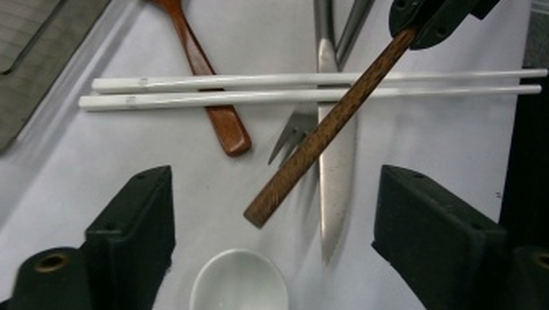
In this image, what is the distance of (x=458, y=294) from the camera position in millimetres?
71

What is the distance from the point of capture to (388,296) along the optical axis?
16.9 cm

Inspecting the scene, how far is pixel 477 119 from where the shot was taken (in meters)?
0.21

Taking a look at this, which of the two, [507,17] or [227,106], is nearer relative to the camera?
[227,106]

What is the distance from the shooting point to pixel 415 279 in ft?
0.28

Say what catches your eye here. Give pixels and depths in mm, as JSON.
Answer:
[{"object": "fork", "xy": [293, 136], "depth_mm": 198}, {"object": "wooden spoon", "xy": [185, 35], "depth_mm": 213}, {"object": "white ceramic spoon", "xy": [242, 304], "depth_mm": 154}, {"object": "table knife", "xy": [337, 165], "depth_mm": 178}, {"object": "brown wooden chopstick", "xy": [325, 129], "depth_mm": 113}]

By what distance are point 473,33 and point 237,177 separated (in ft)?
0.57

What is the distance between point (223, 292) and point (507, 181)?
189mm

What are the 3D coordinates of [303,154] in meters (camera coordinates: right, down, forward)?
(0.008, 0.000, 0.108)

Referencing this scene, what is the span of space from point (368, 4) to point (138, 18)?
15.0 centimetres

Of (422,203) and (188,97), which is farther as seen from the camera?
(188,97)

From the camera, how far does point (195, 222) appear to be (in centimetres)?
17.9

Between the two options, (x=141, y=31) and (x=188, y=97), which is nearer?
(x=188, y=97)

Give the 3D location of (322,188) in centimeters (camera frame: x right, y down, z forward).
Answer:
(2.3, 1.6, 17.3)

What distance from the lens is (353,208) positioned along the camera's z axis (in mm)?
185

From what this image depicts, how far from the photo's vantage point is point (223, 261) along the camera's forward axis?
15.2cm

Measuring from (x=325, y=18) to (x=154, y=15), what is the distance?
0.367ft

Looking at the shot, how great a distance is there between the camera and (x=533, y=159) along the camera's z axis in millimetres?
241
